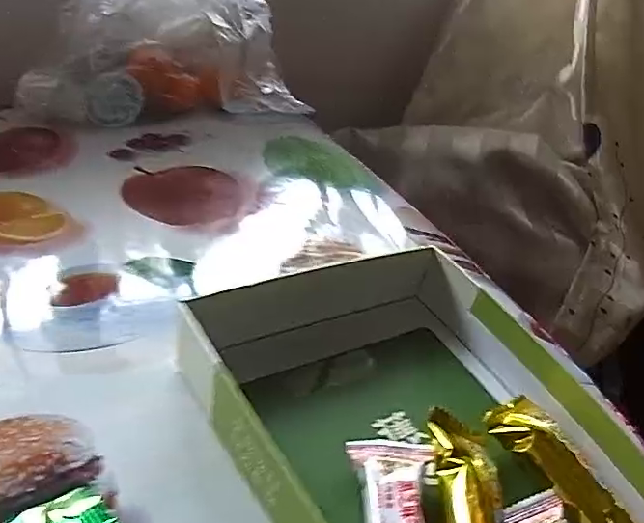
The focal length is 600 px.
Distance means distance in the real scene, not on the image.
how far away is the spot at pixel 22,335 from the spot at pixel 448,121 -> 594 millimetres
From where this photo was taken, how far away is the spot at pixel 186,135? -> 468 millimetres
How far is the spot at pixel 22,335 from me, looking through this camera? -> 257 millimetres
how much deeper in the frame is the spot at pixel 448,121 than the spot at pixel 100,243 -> 396 millimetres
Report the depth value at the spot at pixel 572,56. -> 657 millimetres
